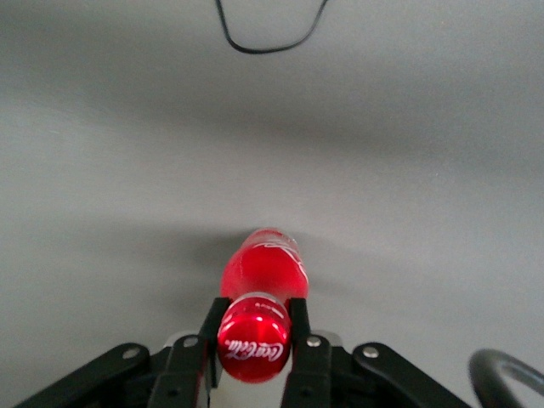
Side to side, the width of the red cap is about 2.5 cm.
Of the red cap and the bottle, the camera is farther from the bottle.
